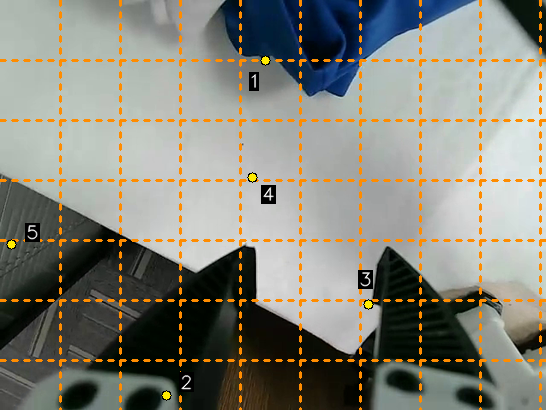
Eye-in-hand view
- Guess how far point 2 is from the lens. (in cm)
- about 7.1 cm
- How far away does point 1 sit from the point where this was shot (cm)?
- about 21.5 cm
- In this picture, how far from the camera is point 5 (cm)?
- about 78.1 cm
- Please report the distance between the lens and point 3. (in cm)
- about 26.0 cm
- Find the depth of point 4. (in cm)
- about 23.8 cm
